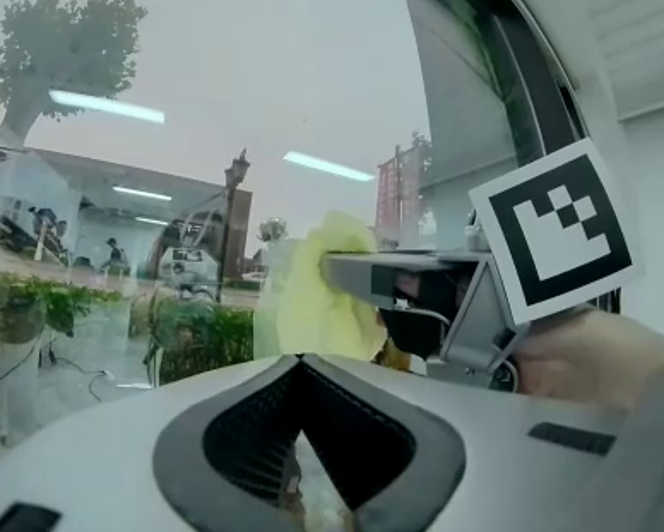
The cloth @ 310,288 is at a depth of 20.6 centimeters.
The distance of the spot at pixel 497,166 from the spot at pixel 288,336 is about 106.0 centimeters.
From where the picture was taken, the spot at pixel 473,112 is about 87.3 centimeters away.
